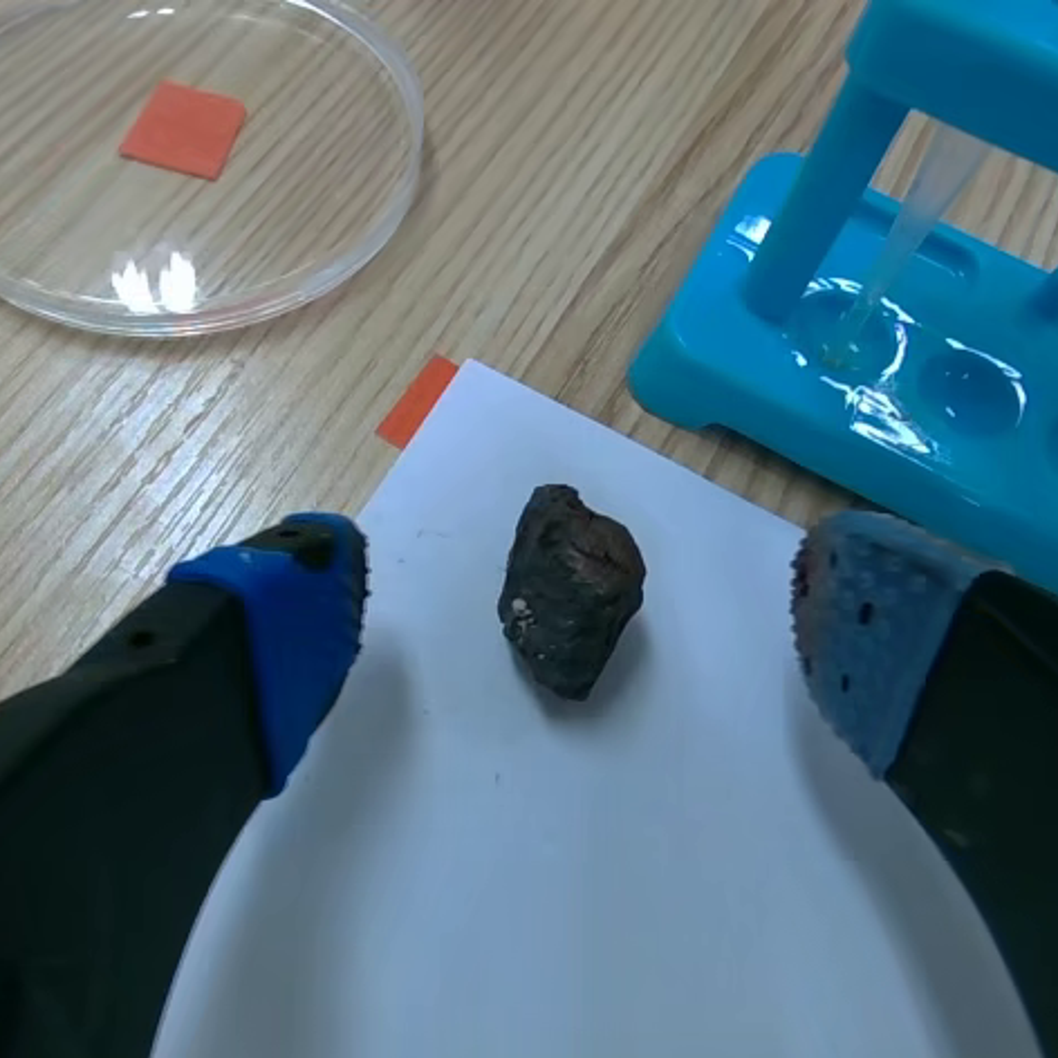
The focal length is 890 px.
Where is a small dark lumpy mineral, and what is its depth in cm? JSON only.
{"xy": [568, 588], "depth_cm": 11.4}
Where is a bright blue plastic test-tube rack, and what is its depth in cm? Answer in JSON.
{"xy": [989, 337], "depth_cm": 14.4}
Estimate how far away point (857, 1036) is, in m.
0.111
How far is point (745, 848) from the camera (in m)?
0.120
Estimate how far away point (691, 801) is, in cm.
12.2
